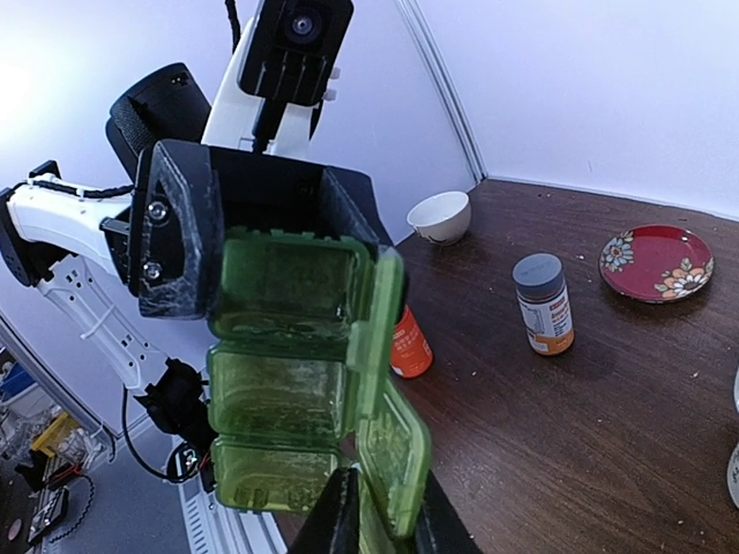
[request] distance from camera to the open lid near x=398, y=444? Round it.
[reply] About 0.08 metres
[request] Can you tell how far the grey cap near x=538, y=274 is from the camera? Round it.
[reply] About 0.36 metres
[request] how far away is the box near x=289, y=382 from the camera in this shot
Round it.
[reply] About 0.10 metres
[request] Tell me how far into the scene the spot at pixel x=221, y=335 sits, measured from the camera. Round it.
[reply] About 0.10 metres
